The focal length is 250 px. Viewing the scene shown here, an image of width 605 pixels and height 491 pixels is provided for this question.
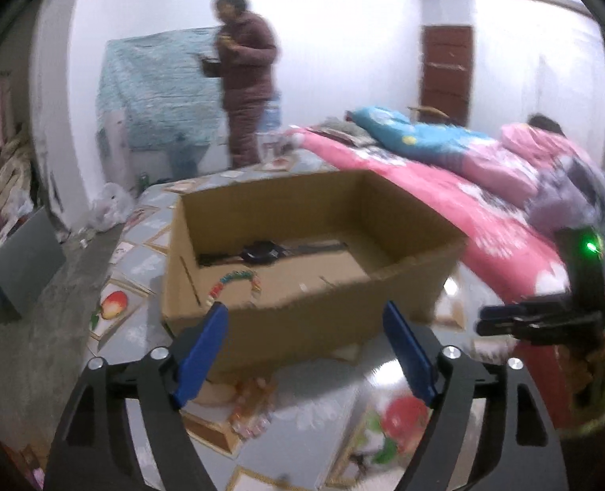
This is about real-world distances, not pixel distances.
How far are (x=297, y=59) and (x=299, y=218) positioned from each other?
214.9 centimetres

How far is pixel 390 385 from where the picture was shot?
0.671 feet

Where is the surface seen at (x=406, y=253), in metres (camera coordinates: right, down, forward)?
(0.150, 0.012, 0.331)

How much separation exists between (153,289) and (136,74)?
2.14m

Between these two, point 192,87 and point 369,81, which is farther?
point 369,81

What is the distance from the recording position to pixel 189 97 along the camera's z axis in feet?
5.42

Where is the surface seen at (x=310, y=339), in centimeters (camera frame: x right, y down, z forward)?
(0.7, 8.3, 20.4)

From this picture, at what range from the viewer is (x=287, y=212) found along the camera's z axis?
1.228 feet

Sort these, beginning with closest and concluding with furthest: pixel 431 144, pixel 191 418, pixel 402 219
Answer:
pixel 191 418 < pixel 402 219 < pixel 431 144

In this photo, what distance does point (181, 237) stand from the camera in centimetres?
26.4

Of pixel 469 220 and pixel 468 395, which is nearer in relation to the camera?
pixel 468 395

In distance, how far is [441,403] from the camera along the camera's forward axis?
0.05 metres

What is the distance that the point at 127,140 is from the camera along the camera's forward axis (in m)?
1.50

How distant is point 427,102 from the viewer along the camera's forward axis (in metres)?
2.34

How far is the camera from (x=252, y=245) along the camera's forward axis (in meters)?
0.37

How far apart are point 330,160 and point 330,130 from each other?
25.4 centimetres

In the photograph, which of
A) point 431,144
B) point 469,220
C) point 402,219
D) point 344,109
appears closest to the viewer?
point 402,219

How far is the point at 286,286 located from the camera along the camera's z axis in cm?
31.9

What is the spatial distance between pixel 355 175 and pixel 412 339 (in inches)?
13.22

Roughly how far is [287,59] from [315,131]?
1.42 m

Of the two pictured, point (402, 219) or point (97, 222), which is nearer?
point (402, 219)

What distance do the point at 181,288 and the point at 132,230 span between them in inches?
13.53

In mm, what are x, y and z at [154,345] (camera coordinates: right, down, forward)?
(-173, 118, 230)
